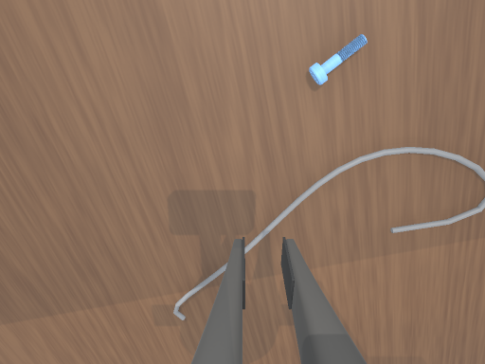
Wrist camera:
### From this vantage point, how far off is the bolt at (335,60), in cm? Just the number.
14.4

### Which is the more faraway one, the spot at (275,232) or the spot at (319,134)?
spot at (275,232)

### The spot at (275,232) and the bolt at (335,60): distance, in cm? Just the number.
11.7

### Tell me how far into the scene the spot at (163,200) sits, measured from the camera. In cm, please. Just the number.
18.6

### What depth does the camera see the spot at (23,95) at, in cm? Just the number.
15.8

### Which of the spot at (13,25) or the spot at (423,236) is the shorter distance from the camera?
spot at (13,25)

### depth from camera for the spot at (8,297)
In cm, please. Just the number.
22.0

